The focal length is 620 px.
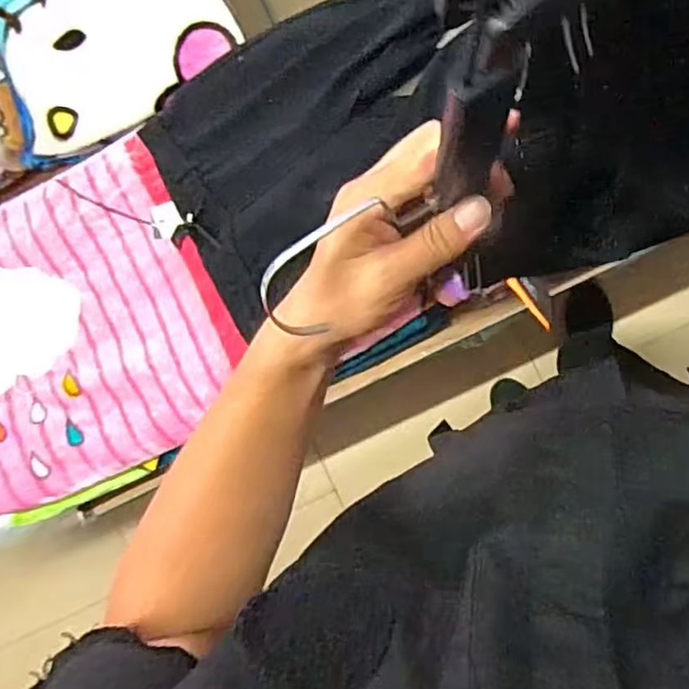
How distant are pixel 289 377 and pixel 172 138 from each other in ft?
2.166

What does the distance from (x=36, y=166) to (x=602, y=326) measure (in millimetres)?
1232

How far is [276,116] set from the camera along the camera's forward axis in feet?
2.717

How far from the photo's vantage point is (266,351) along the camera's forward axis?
0.361 m

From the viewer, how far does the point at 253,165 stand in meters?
0.857

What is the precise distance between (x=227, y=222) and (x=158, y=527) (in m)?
0.557

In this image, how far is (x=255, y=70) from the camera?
82.9cm

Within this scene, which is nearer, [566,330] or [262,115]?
[262,115]

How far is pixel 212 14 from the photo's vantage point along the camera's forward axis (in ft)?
3.530

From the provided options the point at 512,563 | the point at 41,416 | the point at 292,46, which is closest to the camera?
the point at 512,563

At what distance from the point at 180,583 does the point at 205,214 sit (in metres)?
0.610

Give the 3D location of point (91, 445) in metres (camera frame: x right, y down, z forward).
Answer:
(-0.407, 0.158, 1.139)

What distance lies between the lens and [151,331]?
3.564ft

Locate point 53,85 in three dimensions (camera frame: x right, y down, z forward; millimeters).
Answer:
(-504, -466, 1149)

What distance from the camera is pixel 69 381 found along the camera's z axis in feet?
3.711

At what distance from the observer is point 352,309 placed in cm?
32.4

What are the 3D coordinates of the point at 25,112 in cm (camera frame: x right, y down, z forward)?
(-57.3, -43.3, 120.2)

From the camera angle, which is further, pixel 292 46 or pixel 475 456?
pixel 292 46

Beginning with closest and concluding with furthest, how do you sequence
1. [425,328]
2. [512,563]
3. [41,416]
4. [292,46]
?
[512,563] < [292,46] < [425,328] < [41,416]

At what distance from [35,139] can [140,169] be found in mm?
246

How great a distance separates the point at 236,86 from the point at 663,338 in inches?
44.14

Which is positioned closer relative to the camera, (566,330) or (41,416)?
(41,416)

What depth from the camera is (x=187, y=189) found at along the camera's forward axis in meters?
0.905
